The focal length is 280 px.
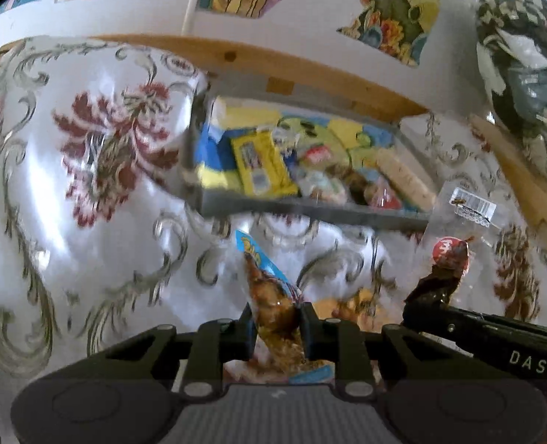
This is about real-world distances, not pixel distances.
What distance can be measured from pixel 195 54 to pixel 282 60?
0.514 ft

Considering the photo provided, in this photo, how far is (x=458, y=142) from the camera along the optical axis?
1.403 feet

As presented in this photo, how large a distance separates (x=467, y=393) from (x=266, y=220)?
20.2 cm

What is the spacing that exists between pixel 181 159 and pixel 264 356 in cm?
20.8

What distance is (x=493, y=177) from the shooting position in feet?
1.218

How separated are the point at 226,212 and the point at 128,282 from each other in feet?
0.337

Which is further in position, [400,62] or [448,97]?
[448,97]

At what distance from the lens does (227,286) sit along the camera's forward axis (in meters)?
0.225

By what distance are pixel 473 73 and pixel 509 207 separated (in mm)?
526

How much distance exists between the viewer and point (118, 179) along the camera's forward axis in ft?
0.708

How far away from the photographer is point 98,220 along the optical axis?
0.205 metres

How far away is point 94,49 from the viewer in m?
0.240

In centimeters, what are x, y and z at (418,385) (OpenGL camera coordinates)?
(3.7, -4.0, -5.3)

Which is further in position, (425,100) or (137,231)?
(425,100)

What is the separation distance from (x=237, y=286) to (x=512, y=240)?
16.25 inches

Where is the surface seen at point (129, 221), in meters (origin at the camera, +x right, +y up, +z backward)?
(-0.119, 0.002, -0.206)

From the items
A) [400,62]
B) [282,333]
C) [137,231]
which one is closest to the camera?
[282,333]

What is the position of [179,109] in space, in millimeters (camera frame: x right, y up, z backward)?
(-111, 134, -292)

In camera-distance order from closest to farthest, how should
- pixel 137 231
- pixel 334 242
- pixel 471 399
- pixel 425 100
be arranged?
pixel 471 399
pixel 137 231
pixel 334 242
pixel 425 100

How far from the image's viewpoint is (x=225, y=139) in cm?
33.8

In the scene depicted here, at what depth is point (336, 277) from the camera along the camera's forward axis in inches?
9.87

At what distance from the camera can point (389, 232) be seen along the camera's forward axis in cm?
29.8

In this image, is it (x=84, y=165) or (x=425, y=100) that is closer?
(x=84, y=165)
